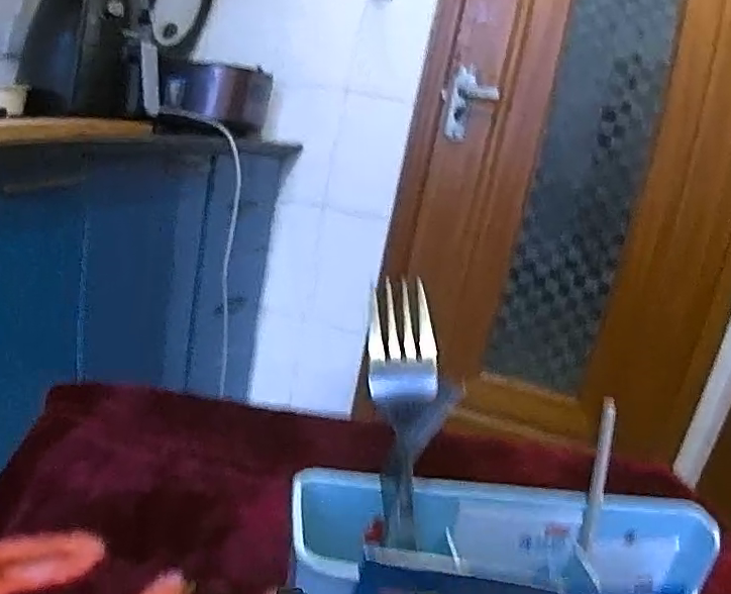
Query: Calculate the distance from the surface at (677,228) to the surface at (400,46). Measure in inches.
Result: 30.8
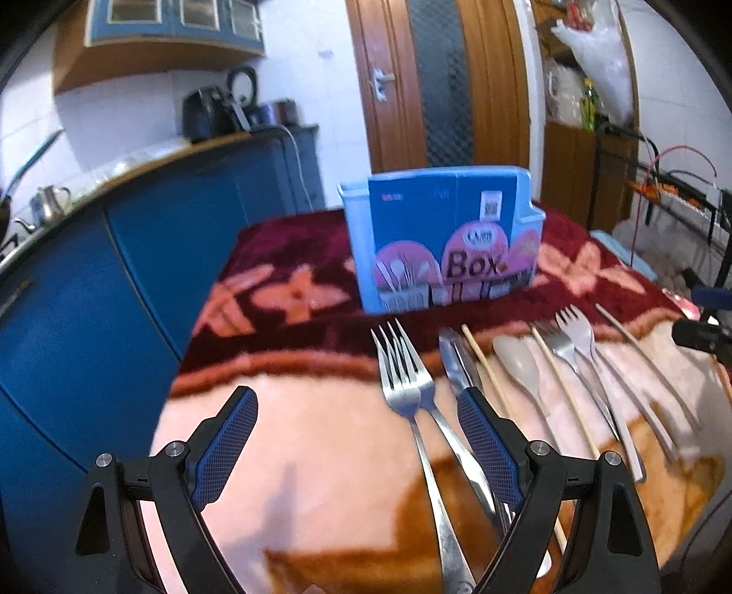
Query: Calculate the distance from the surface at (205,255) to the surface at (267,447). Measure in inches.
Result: 26.9
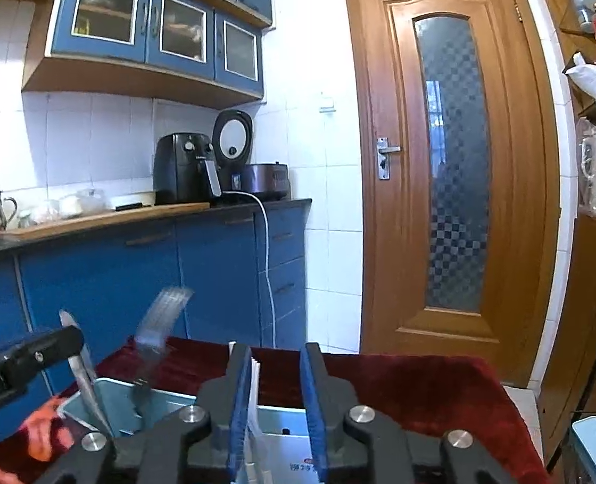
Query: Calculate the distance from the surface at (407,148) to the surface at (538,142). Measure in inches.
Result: 22.6
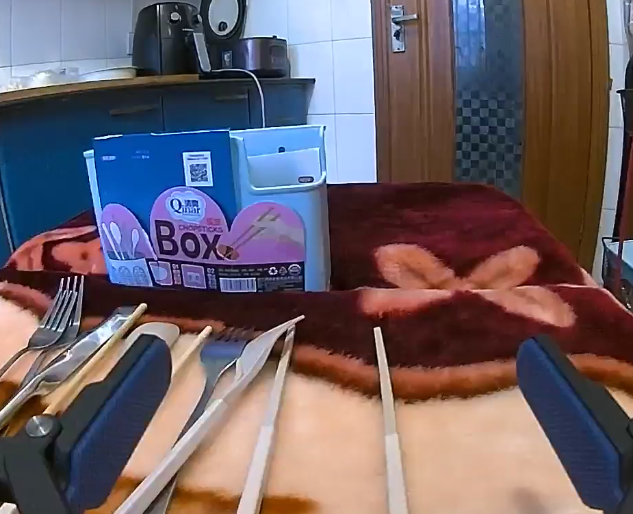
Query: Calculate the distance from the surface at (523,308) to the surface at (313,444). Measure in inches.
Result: 6.3
